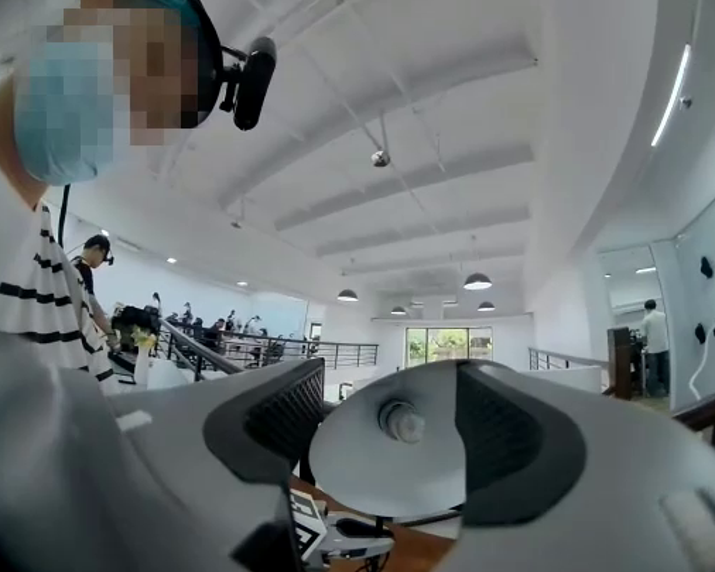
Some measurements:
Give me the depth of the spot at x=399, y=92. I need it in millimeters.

1853 mm

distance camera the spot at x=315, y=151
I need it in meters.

2.952 m

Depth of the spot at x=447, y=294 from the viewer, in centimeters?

645.4 cm

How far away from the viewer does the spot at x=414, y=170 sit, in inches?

121.6 in

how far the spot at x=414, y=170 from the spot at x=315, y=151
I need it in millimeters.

1619 mm

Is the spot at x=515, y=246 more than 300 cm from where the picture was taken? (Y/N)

Y

